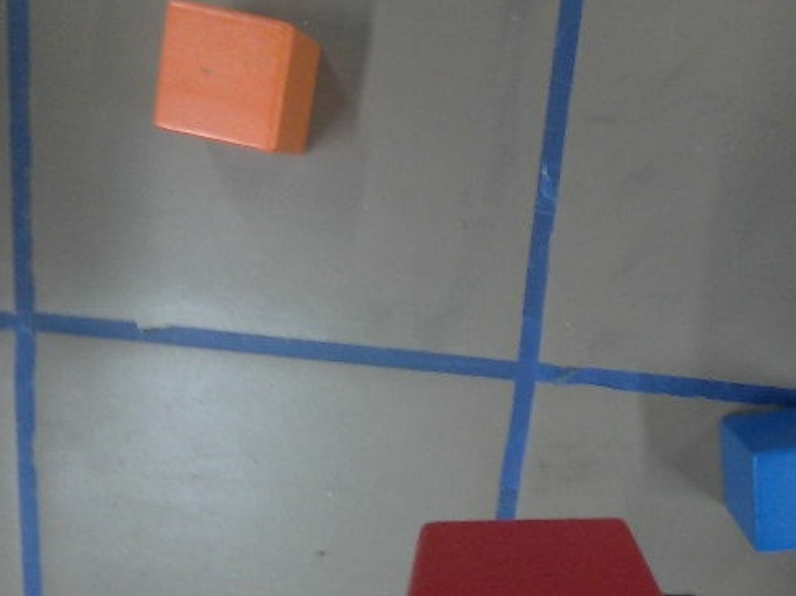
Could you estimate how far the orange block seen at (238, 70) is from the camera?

28.5 centimeters

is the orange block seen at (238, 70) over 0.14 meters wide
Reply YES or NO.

NO

